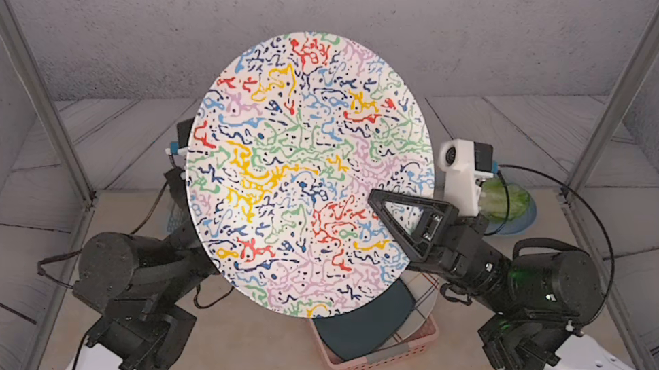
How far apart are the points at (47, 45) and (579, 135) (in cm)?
114.4
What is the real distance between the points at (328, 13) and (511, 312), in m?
0.65
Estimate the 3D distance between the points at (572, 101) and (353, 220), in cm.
83.4
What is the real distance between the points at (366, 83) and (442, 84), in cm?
63.8
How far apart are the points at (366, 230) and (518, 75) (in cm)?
73.4
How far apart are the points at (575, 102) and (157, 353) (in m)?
1.01
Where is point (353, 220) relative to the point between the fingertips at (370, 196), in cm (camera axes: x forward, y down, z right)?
-0.9, 2.3, -1.7
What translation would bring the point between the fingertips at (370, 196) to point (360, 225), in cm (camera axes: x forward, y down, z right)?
-0.6, 2.8, -1.1
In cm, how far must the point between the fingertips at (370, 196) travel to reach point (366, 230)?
3.3
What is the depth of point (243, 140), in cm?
43.0
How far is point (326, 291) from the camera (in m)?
0.47
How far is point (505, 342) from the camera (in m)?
0.53
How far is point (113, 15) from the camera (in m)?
0.94
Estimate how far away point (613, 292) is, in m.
1.10
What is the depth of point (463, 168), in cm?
52.1
